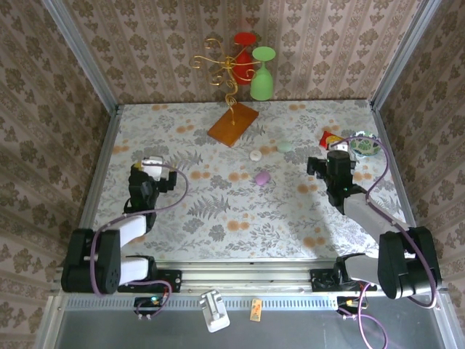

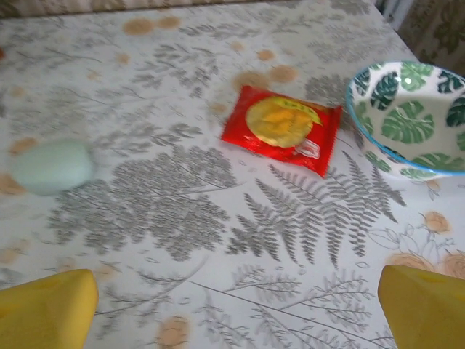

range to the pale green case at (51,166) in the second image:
225 millimeters
